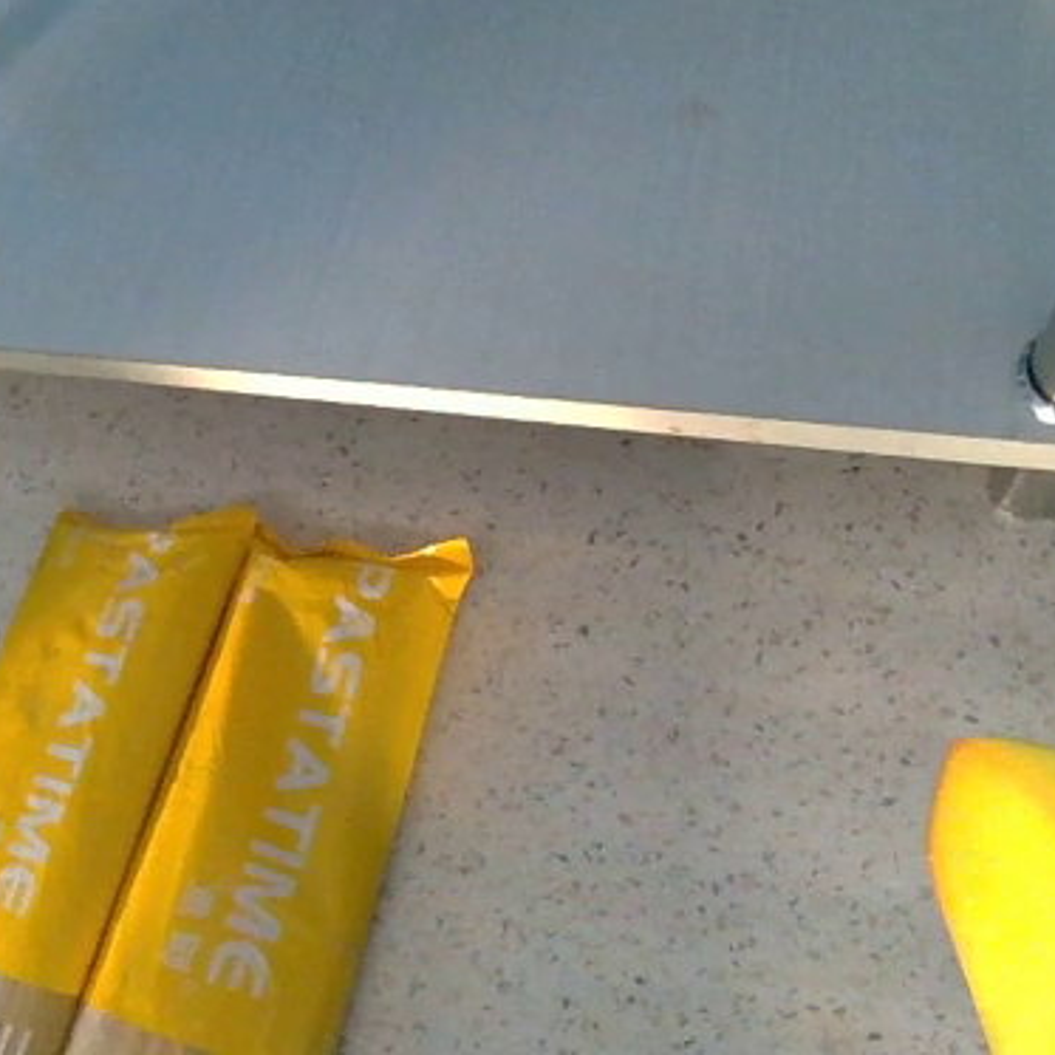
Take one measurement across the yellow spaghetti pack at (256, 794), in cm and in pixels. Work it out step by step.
Physical size ≈ 6.9 cm
Edges: (173, 771), (393, 834)
Apparent size = sqrt((393 - 173)^2 + (834 - 771)^2) = 229 px
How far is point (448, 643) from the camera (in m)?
0.36
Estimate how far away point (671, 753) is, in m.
0.33
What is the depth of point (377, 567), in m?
0.35
